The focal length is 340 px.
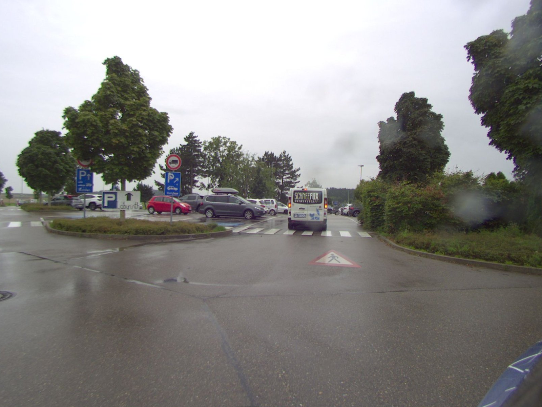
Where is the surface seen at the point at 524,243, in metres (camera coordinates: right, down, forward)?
(6.38, 0.96, 8.95)

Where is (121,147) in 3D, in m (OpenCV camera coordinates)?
(-5.46, -1.98, 11.93)

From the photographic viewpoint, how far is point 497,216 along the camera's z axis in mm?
13597

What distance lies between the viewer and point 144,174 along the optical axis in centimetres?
1312

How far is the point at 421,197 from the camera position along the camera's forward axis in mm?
12310

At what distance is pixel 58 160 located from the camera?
28334 mm

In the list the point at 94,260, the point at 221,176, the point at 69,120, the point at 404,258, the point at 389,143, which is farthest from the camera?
the point at 221,176

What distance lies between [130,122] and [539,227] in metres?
14.6

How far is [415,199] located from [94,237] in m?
11.2

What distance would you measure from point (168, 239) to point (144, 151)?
3.47m

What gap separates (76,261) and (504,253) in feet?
31.5

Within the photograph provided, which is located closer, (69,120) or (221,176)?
(69,120)

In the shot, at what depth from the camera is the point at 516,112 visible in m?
8.55

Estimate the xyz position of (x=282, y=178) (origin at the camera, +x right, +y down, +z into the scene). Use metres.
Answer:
(2.36, -5.08, 71.03)

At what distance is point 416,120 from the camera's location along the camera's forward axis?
720 inches

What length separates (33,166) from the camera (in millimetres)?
27198

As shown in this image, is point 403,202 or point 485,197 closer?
point 403,202

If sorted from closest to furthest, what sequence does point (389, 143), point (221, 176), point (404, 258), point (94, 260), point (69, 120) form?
1. point (94, 260)
2. point (404, 258)
3. point (69, 120)
4. point (389, 143)
5. point (221, 176)

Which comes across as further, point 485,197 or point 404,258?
point 485,197

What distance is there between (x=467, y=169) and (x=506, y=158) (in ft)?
16.6

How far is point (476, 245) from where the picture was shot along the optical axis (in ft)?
28.2

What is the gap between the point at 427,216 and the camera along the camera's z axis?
12.3 m

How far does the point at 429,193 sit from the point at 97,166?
1193 centimetres
